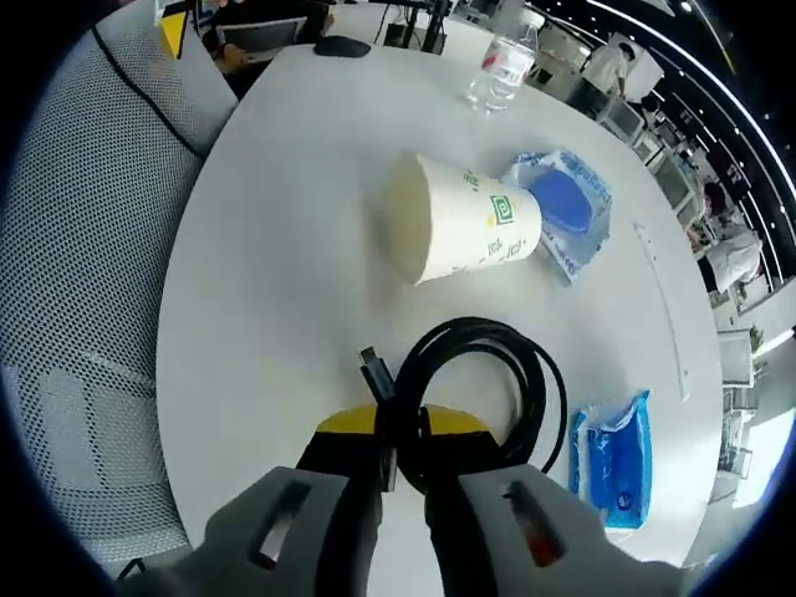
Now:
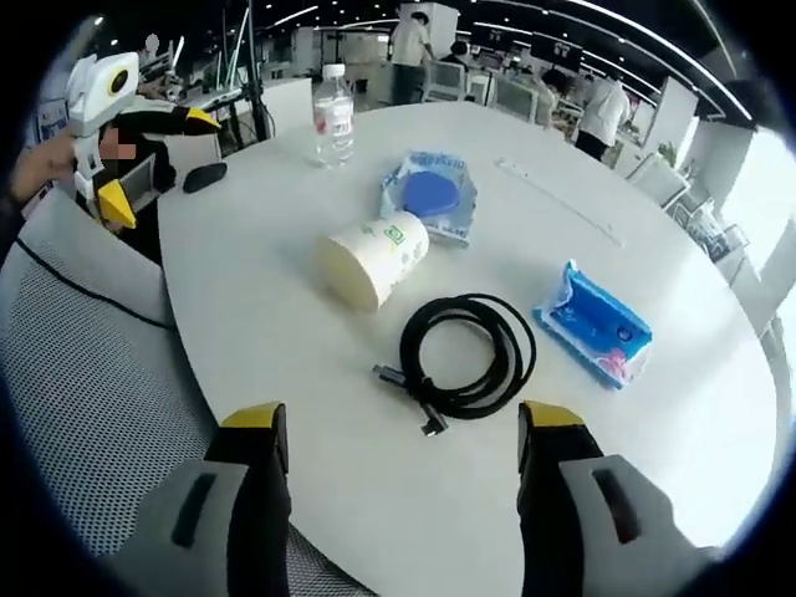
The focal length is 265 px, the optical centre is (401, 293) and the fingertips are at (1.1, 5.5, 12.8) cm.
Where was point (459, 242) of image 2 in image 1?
[562, 274]
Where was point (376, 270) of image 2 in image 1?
[448, 234]
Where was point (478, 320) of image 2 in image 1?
[524, 382]
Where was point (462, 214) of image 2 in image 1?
[582, 246]
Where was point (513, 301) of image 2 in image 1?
[567, 387]
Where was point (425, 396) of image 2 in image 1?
[398, 434]
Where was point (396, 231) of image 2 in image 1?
[505, 207]
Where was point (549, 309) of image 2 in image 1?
[591, 422]
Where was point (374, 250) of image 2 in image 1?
[464, 208]
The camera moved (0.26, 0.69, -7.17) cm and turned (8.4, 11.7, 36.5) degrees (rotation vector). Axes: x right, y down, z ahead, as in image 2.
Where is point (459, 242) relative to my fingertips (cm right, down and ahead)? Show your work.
Match in image 1: (562, 274)
Lens distortion: too large to triangulate
Estimated depth ~ 27.5 cm
Right of the camera ~ 6.1 cm
Down from the camera ~ -5.5 cm
Offset = (right, down, depth) - fingertips = (6.1, -5.5, 27.5) - (1.1, 5.5, 12.8) = (5.0, -11.0, 14.7) cm
Would the fingertips close on that exact spot? no
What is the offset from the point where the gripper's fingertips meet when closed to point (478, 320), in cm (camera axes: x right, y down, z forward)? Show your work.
Match in image 1: (524, 382)
Lens distortion: too large to triangulate
Estimated depth ~ 22.4 cm
Right of the camera ~ 6.7 cm
Down from the camera ~ 2.3 cm
Offset = (right, down, depth) - fingertips = (6.7, 2.3, 22.4) - (1.1, 5.5, 12.8) = (5.6, -3.2, 9.6) cm
Would the fingertips close on that exact spot? no
